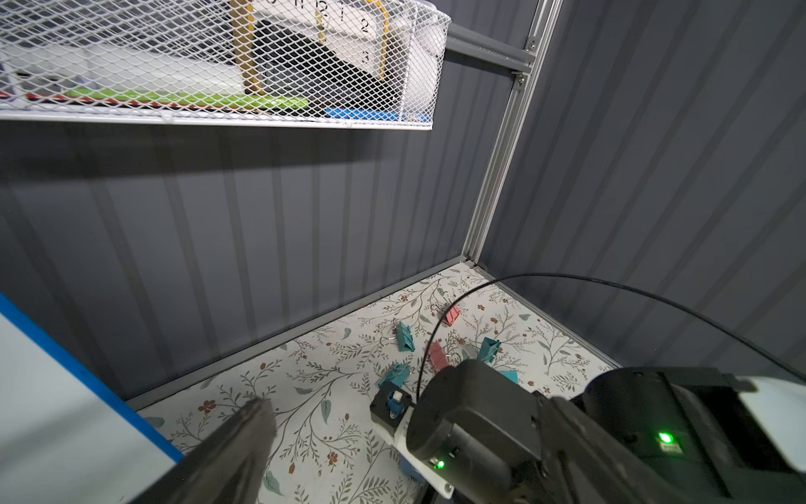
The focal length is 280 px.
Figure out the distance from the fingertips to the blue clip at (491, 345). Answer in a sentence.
The distance from the fingertips to the blue clip at (491, 345) is 42.8 cm.
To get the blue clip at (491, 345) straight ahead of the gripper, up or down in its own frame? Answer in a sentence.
For pointing at the blue clip at (491, 345), the required vertical shift in gripper coordinates is down.
